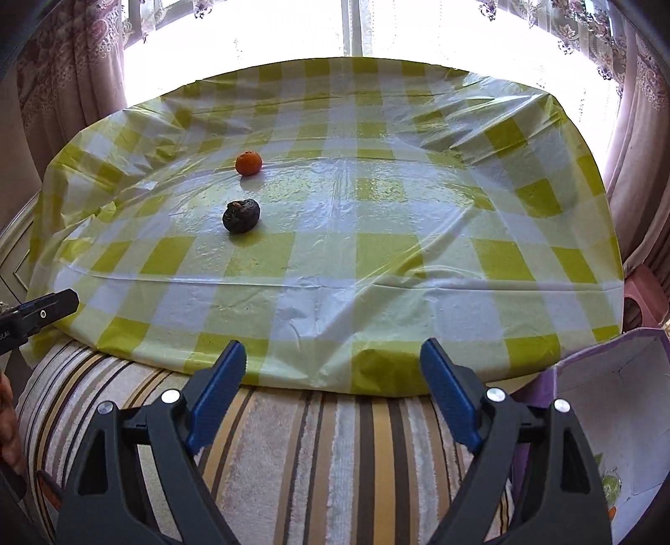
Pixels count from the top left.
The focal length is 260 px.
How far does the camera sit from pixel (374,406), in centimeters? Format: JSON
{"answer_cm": 14.3}
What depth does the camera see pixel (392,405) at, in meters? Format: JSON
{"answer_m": 0.145}
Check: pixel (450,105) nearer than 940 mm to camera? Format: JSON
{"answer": true}
